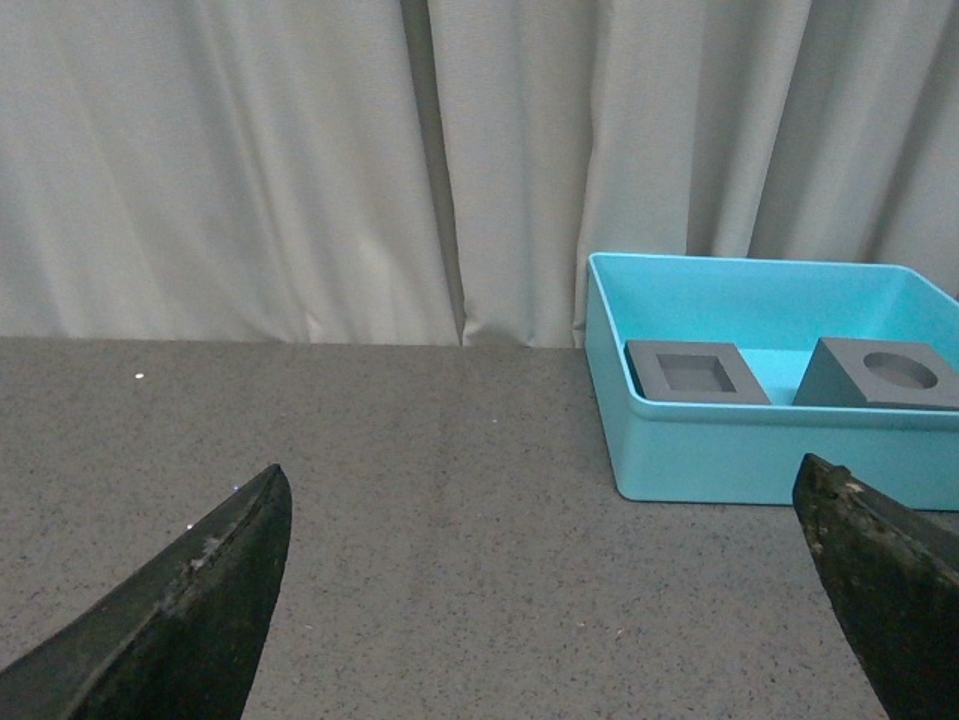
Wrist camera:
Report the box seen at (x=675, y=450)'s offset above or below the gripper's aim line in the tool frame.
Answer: Down 0.190 metres.
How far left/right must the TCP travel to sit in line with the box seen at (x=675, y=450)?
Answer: Right 0.127 metres.
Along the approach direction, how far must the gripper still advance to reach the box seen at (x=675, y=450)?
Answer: 0.252 metres.
